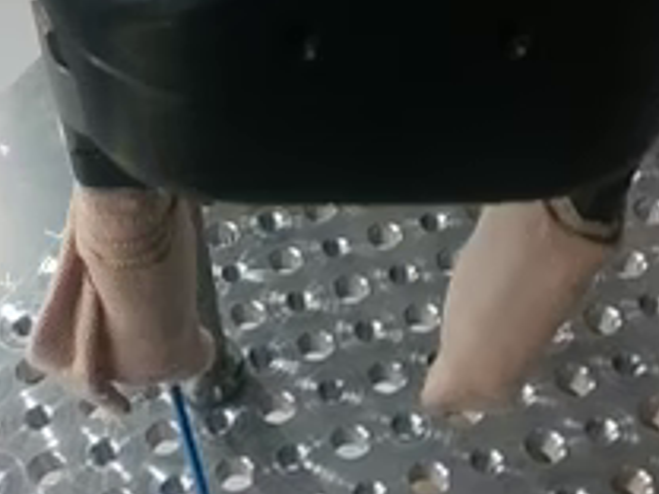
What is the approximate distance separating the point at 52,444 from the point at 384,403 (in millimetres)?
81

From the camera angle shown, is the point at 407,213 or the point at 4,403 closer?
the point at 4,403

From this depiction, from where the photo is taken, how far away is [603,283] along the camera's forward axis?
25.4cm

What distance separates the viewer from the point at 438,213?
0.879 ft

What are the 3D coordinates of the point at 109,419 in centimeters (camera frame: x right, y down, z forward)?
(-5.4, 4.2, 23.0)

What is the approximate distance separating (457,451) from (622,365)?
1.87 inches

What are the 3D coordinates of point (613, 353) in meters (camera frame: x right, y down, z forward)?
(0.070, 0.026, 0.241)

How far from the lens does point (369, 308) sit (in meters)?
0.25

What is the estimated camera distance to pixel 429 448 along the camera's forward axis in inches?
8.84

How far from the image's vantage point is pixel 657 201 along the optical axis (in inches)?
10.66

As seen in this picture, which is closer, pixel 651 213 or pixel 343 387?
pixel 343 387

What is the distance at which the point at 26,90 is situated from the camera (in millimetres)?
302

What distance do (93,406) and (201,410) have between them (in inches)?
1.06

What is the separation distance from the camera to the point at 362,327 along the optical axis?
0.812ft

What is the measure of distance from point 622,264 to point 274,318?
93 mm

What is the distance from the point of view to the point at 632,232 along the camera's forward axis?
26.4 cm

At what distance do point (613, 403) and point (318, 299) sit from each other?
0.251 ft

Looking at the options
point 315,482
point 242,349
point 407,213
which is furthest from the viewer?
point 407,213

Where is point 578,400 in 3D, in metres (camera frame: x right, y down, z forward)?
(0.059, 0.037, 0.232)

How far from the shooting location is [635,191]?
0.895 ft

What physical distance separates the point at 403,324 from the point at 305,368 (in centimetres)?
2.8

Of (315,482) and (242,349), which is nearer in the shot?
(315,482)

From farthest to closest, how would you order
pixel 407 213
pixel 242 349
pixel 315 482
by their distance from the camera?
pixel 407 213 → pixel 242 349 → pixel 315 482
